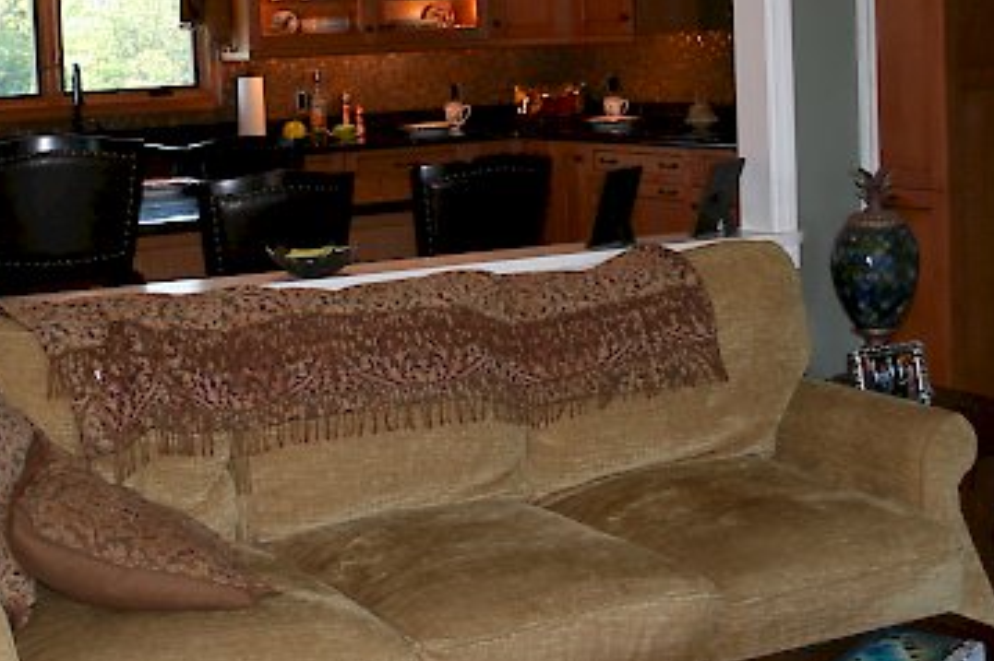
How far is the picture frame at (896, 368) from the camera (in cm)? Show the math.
Edge pixels: (847, 372), (930, 372)
True size ≈ 20.4 cm
Size in the image = 930 - 847 = 83 px
Focal length ≈ 1870 px
Depth = focal length * true size / size in the image = 1870 * 20.4 / 83 = 459.6 cm
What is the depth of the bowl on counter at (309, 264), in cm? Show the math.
Edge pixels: (272, 263), (351, 260)
True size ≈ 18.1 cm
Size in the image = sqrt((351 - 272)^2 + (263 - 260)^2) = 79 px
Depth = focal length * true size / size in the image = 1870 * 18.1 / 79 = 428.4 cm
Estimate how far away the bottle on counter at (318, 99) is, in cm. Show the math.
Edge pixels: (319, 68), (319, 138)
True size ≈ 35.1 cm
Size in the image = 138 - 68 = 70 px
Depth = focal length * true size / size in the image = 1870 * 35.1 / 70 = 937.7 cm
